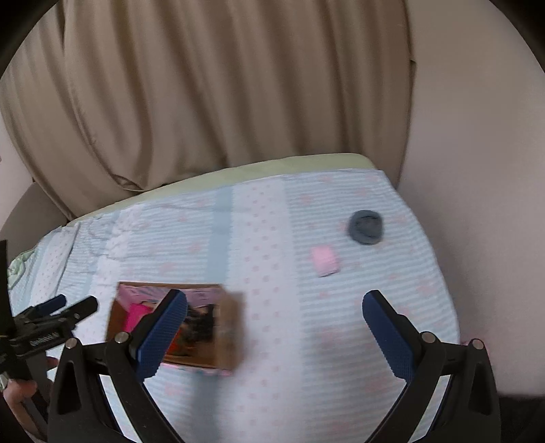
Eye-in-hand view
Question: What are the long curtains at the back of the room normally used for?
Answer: They are normally used to block light and give privacy.

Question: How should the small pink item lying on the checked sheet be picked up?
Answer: Gently, by its sides

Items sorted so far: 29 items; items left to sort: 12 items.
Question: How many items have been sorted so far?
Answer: So far, 29 items have been sorted.

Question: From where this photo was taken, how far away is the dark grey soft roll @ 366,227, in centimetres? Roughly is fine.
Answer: 46cm

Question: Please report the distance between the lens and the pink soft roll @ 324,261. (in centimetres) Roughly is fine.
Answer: 45cm

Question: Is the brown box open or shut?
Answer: Open

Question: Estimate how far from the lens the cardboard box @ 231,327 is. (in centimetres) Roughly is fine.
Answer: 41cm

